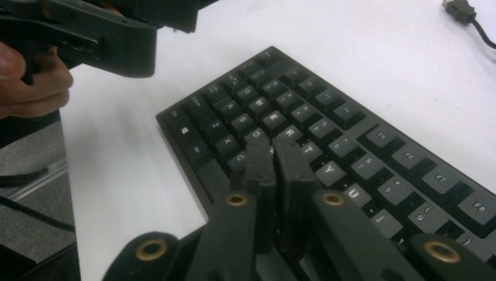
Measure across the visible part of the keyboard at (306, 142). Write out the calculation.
Actual size ≈ 21.3 cm
Edge pixels: (158, 114), (462, 172)
Apparent size = √((462 - 158)² + (172 - 114)²) = 309 px
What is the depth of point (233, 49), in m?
0.28
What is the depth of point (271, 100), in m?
0.20
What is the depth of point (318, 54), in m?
0.25
